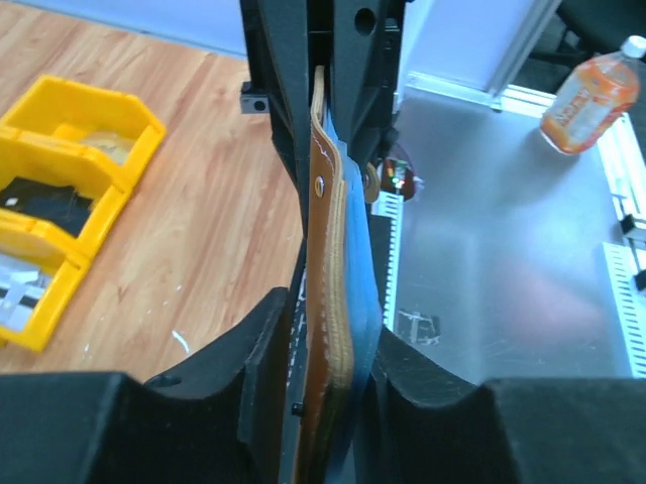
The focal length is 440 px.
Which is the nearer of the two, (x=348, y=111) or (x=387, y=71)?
(x=348, y=111)

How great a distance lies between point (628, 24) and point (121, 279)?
7.798 feet

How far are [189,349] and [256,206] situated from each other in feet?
0.75

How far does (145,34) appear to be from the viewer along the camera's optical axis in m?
0.88

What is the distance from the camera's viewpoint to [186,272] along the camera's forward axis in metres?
0.57

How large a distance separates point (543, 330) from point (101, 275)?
23.42 inches

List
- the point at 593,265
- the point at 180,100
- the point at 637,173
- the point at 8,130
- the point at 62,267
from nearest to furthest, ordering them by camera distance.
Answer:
the point at 62,267 < the point at 8,130 < the point at 593,265 < the point at 180,100 < the point at 637,173

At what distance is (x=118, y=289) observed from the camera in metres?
0.54

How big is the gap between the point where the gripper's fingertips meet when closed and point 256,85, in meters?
0.12

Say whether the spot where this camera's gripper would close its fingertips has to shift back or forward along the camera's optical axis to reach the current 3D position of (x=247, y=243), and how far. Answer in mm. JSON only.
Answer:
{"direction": "forward", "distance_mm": 456}

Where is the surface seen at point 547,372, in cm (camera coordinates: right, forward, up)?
(29.4, 57.0, -17.1)

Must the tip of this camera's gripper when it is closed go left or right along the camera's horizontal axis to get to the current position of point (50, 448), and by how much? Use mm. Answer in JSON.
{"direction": "left", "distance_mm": 16}

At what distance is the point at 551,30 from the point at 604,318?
2600mm

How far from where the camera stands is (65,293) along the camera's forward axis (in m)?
0.49

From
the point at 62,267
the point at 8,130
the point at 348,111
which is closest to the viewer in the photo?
the point at 348,111

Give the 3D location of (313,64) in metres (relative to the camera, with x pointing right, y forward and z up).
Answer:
(-0.004, 0.169, 0.069)

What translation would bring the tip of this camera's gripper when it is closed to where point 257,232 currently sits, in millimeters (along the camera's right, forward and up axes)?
(-89, 468, 33)

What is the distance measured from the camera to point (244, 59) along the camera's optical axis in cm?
84.1

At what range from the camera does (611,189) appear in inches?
30.90

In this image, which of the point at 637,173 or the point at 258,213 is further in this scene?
the point at 637,173

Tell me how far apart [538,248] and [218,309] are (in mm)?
493

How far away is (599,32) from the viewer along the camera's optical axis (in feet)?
6.28

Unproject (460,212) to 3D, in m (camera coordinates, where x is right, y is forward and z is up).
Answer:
(0.219, 0.698, 0.047)

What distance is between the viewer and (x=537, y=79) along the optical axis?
2349 millimetres

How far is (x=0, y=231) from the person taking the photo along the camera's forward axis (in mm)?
486

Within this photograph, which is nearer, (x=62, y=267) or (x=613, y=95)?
(x=62, y=267)
